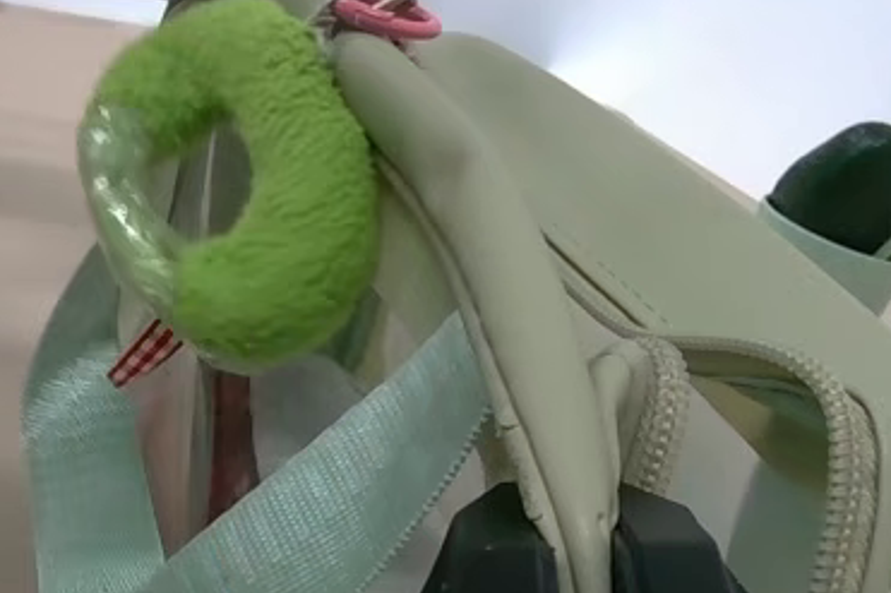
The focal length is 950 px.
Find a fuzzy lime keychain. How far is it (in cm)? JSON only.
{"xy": [258, 294], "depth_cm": 12.4}
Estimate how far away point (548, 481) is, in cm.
8.3
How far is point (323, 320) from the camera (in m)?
0.128
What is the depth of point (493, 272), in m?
0.102
